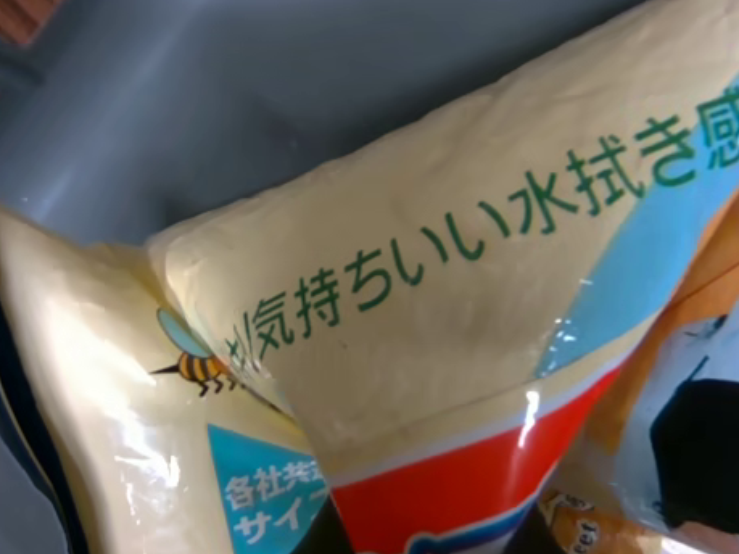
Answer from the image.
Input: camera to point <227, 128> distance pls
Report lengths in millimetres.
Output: 124
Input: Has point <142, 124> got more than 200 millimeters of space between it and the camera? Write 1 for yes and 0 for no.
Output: 0
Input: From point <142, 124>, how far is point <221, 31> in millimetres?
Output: 29
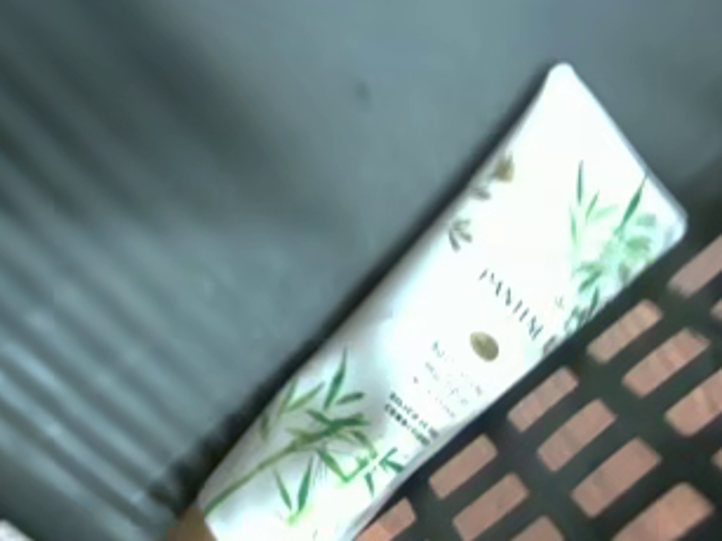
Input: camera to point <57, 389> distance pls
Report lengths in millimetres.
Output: 261
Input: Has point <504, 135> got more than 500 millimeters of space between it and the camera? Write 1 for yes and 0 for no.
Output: 0
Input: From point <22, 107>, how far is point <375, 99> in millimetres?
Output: 110
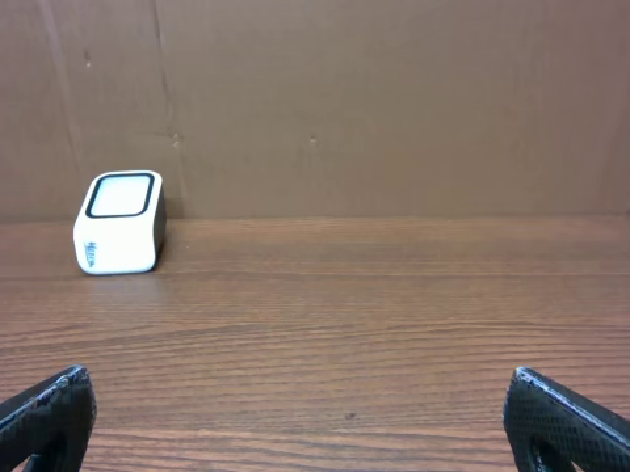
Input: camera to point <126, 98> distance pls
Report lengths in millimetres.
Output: 566
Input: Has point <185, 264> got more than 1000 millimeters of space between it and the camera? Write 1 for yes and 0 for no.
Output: 0
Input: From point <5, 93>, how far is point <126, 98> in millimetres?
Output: 167
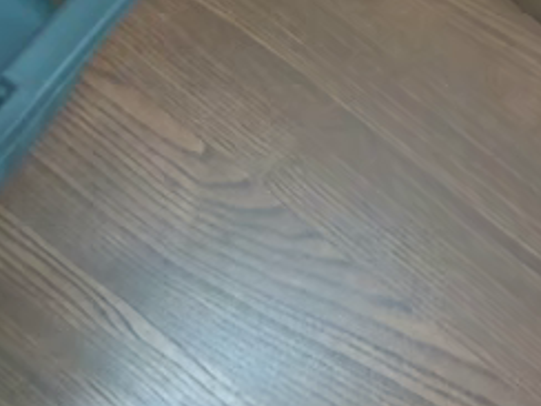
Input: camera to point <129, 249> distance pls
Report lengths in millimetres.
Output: 482
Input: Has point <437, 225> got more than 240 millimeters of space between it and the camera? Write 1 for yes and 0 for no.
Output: 1
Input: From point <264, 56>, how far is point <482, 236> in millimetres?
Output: 209
